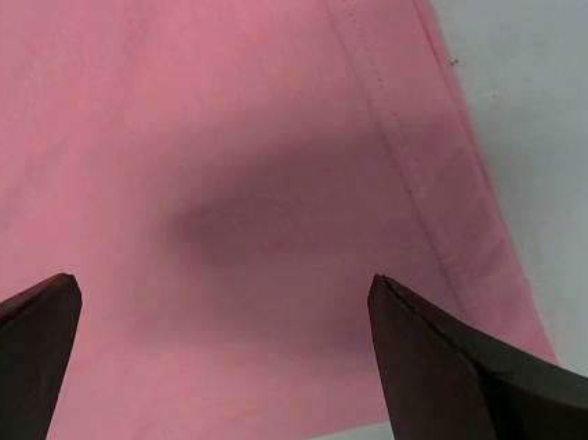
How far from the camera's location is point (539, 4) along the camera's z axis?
0.521 feet

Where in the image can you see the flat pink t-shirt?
(149,97)

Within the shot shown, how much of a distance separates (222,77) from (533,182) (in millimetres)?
106

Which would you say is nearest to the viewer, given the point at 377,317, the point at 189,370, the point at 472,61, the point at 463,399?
the point at 463,399

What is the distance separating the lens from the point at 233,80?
172 mm

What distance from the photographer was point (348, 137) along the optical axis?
17.8cm

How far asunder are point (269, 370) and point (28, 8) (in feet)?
0.523

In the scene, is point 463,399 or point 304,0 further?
point 304,0

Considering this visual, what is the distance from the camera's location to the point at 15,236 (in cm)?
20.1

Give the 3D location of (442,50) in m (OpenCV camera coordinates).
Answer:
(0.044, -0.050, 0.165)

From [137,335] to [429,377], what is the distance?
14.5cm

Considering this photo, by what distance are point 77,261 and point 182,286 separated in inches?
1.67

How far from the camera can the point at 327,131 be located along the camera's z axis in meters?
0.178

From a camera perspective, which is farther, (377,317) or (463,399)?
(377,317)

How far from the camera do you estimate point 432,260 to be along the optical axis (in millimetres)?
195

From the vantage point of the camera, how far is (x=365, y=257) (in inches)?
7.73

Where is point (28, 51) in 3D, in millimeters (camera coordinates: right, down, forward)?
(-87, -56, 171)

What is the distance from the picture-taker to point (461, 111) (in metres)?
0.173
